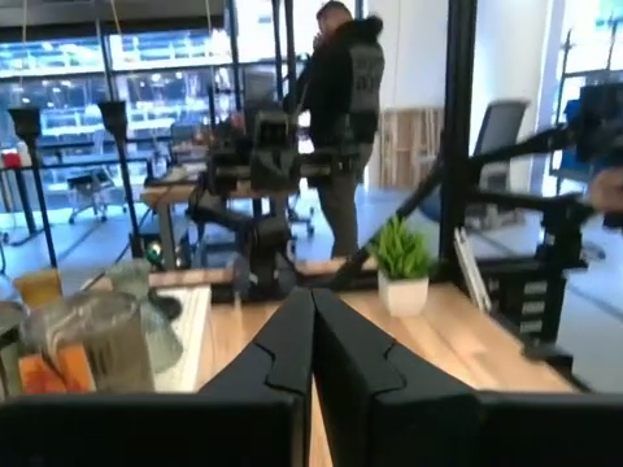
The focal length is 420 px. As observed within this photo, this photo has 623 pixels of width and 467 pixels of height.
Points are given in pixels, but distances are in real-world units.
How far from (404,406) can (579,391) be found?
0.635 meters

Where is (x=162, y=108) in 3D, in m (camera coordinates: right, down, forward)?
(-1.217, -1.024, 3.345)

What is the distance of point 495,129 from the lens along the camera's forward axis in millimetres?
2005

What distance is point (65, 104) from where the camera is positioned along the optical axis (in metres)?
3.277

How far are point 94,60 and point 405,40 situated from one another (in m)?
2.460

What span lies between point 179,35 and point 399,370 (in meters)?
3.690

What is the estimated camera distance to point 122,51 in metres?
3.225

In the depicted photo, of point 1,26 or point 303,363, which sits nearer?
point 303,363

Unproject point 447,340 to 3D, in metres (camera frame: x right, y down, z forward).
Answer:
(0.212, 0.169, 0.681)

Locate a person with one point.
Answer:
[345,90]

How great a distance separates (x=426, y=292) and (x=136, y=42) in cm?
334.0

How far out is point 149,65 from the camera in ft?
10.724

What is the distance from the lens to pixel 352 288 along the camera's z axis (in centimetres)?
87.2

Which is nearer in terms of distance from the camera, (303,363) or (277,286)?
(303,363)

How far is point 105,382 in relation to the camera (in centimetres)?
25.6

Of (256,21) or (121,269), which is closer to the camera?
(121,269)

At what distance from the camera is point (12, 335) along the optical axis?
26.2 centimetres

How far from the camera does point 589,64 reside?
3.133m
